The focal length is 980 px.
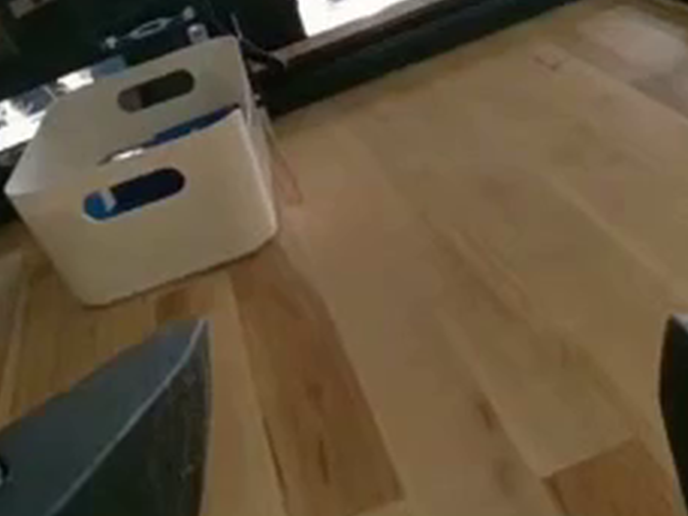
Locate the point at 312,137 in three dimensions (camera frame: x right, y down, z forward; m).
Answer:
(-0.022, -0.087, 0.702)

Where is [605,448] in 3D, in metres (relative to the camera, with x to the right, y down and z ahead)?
(0.091, 0.065, 0.345)

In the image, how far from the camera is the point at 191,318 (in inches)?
20.56

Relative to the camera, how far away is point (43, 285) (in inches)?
24.63

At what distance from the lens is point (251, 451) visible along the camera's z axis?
408 mm

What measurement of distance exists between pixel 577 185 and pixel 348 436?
0.653 feet

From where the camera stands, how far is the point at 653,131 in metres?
0.54

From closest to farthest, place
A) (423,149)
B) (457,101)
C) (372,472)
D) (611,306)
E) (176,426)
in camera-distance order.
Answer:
(176,426), (372,472), (611,306), (423,149), (457,101)

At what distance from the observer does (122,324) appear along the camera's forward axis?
54.1 cm

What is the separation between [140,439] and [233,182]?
46.6cm

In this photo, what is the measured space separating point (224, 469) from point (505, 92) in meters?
0.36

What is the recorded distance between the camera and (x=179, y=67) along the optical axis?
0.69 m

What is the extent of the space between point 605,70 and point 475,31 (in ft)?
0.56

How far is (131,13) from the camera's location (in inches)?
21.33

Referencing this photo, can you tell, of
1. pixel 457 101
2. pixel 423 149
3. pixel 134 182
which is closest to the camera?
pixel 134 182

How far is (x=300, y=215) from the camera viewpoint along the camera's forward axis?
59.4 cm

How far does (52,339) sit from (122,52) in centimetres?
25.6

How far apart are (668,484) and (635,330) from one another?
0.09m

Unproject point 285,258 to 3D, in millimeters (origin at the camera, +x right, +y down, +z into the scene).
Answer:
(-33, -1, 551)

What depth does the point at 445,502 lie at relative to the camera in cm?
34.7

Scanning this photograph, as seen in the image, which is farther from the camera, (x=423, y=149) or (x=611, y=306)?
(x=423, y=149)

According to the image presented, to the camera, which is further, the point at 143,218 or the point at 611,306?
the point at 143,218
